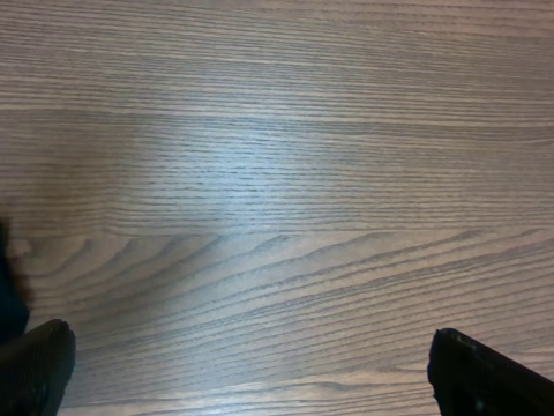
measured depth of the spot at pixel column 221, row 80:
11.1 inches
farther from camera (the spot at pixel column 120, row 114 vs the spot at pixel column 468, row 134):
The spot at pixel column 468, row 134
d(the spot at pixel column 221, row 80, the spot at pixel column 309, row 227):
5.3 inches
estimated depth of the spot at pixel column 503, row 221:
14.4 inches
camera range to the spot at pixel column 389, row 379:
13.3 inches
